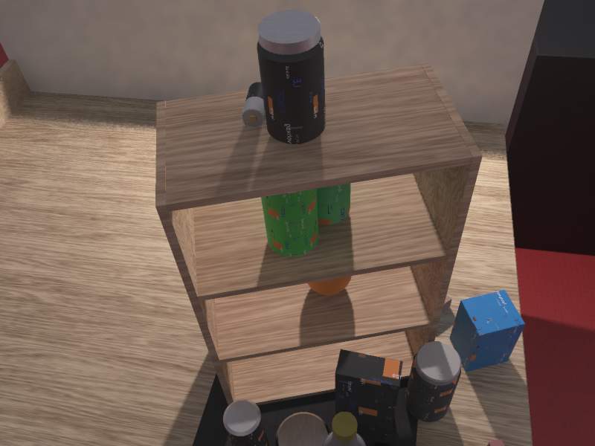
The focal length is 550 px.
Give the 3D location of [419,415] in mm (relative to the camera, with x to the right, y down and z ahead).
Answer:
(193, 304, 872)

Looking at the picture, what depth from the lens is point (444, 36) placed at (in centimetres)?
121.6

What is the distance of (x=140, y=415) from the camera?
0.922 metres

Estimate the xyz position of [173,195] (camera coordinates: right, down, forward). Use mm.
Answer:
(-124, -27, 552)

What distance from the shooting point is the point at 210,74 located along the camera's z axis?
1408 mm

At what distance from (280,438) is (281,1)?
903mm

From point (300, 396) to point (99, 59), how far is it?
1023 millimetres

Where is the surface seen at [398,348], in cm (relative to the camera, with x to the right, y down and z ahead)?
(17.5, 21.8, 96.3)

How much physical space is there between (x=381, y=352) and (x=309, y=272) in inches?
13.72

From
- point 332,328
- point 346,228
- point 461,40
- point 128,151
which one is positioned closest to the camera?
point 346,228

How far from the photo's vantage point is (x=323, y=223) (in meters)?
0.720

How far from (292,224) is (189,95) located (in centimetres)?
93.7

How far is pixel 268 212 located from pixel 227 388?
13.78 inches

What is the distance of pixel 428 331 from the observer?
0.836 meters

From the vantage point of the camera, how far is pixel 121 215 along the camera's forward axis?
122.6cm

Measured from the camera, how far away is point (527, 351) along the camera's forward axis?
1.827m

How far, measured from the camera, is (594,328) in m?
1.869

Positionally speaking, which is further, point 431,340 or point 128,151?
point 128,151

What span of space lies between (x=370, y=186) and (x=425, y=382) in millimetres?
293

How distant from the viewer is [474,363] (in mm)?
919

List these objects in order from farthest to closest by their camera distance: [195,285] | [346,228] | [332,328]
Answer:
[332,328], [346,228], [195,285]

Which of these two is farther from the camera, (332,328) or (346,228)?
(332,328)
